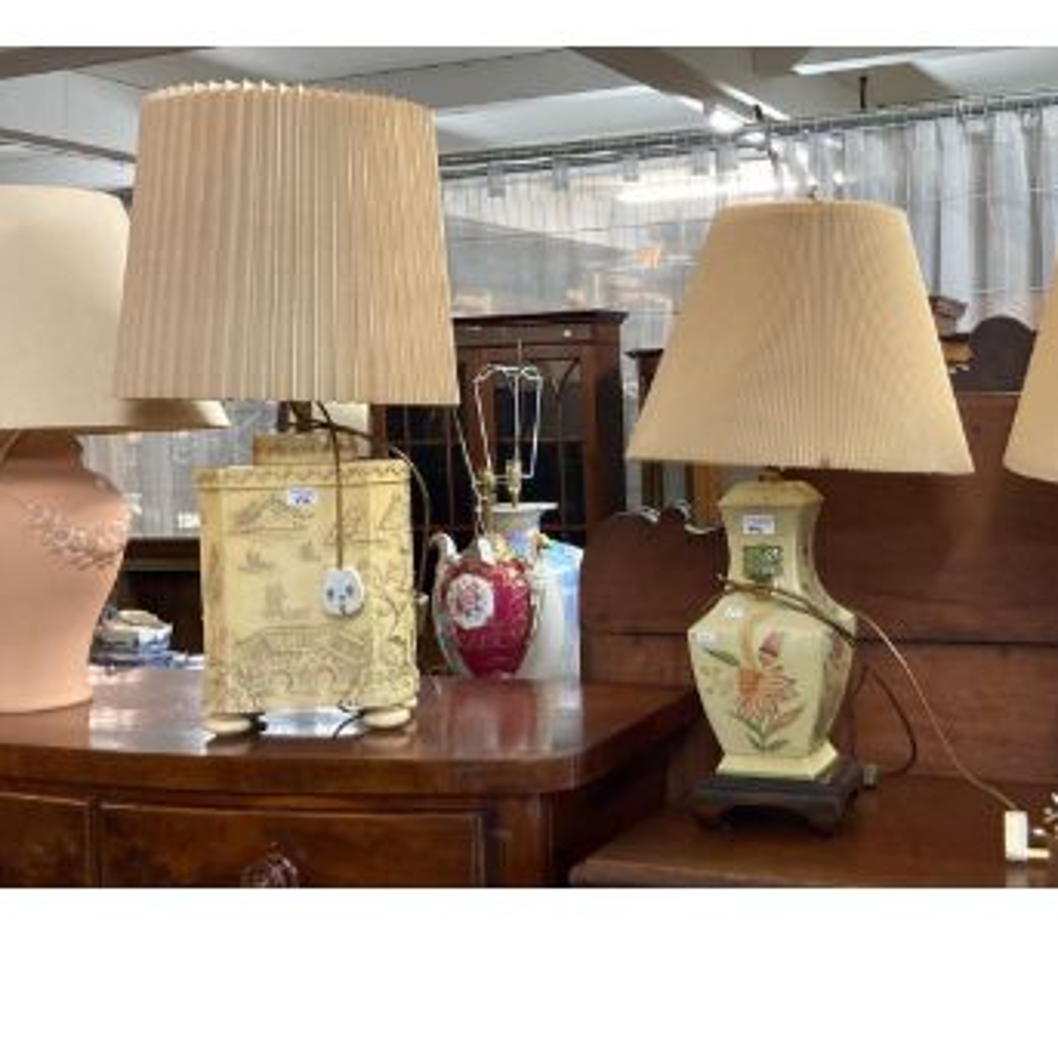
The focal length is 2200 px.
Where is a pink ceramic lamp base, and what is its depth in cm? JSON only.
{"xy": [23, 566], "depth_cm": 264.5}
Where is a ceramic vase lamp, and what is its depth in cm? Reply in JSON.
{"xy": [303, 325], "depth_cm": 232.8}
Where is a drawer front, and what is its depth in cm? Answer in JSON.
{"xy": [288, 846], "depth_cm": 238.2}
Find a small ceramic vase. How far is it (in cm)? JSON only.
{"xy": [547, 590], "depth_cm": 341.6}
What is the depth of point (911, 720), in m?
2.620
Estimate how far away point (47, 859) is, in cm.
245.8
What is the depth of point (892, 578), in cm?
262.1
